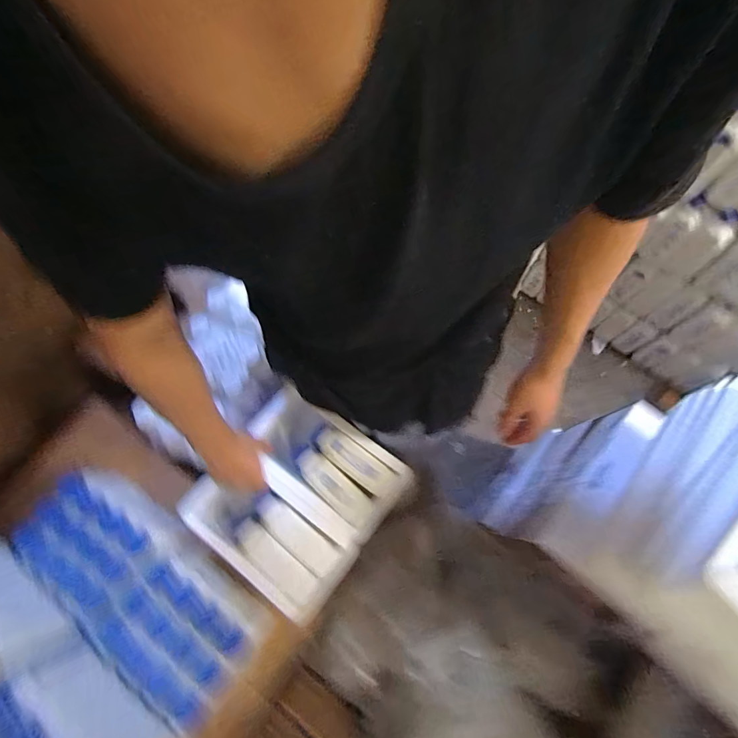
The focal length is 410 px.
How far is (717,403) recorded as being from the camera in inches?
19.74

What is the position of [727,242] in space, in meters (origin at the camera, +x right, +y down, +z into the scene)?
(0.792, -0.276, 0.914)

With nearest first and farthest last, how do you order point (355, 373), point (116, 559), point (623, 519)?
point (355, 373) → point (623, 519) → point (116, 559)

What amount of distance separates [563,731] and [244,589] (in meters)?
0.795

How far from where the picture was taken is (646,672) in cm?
93.9

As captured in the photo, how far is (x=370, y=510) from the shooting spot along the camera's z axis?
659mm

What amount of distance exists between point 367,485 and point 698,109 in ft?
1.935

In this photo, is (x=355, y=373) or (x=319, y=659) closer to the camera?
(x=355, y=373)

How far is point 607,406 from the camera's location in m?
1.333

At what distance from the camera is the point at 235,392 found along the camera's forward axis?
0.791m

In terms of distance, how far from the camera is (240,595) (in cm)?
66.4

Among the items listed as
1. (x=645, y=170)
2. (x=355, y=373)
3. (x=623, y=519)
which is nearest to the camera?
(x=645, y=170)

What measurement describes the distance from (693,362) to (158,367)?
141.4 cm

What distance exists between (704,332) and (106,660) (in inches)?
59.19

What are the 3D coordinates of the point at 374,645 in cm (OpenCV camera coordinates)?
(1.6, 74.8, 106.2)

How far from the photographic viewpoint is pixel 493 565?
1.118 metres

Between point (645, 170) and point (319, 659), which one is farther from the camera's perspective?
point (319, 659)

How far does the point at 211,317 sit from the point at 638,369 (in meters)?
1.325

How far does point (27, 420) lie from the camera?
2.881ft

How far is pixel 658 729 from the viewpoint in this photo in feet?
2.831

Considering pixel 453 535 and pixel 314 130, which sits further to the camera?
pixel 453 535

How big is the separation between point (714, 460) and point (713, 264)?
75.2 centimetres

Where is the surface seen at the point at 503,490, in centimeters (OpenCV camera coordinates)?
(34.3, 31.4, 102.5)
